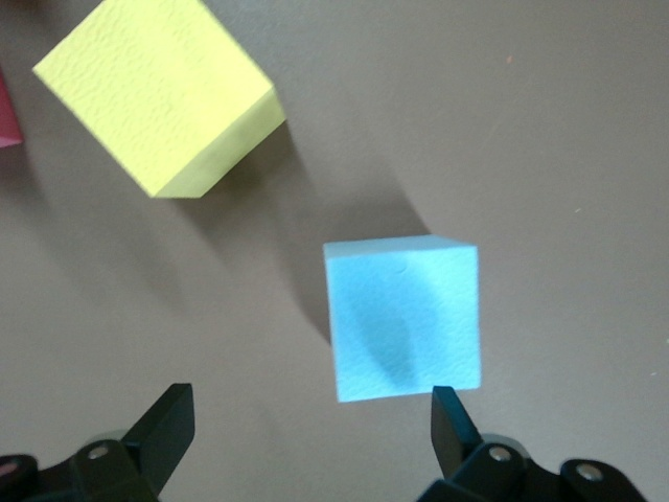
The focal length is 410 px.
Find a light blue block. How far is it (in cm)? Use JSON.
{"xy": [402, 319], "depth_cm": 16.1}
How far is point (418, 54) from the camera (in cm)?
20.6
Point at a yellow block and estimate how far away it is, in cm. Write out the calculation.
Location: (158, 90)
Opposite edges: (103, 145), (226, 31)
Apparent size = √((226 − 103)² + (145 − 31)²) = 168 px
True size ≈ 6.0 cm
Depth = focal length × true size / apparent size = 410 × 6.0 / 168 = 14.6 cm
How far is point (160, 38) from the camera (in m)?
0.141
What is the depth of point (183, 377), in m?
0.223
